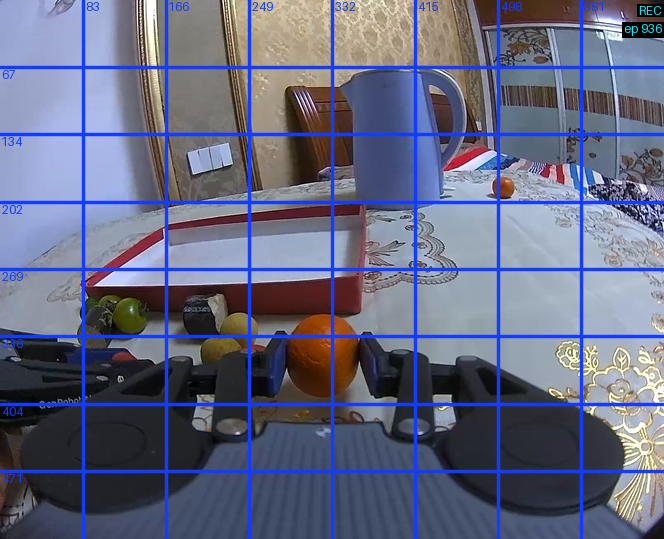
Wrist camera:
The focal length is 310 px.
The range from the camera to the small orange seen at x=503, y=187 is 0.469 m.
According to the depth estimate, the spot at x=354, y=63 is 1.463 m from the camera.
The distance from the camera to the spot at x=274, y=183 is 1.335 m.
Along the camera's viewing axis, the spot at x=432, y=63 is 1.898 m out.
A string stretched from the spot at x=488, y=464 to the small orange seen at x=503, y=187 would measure 0.545 m.
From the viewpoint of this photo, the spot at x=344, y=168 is 1.285 m away.
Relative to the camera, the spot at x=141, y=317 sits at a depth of 0.252 m.
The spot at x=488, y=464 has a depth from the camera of 0.041 m.
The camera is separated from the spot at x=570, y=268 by 0.242 m.
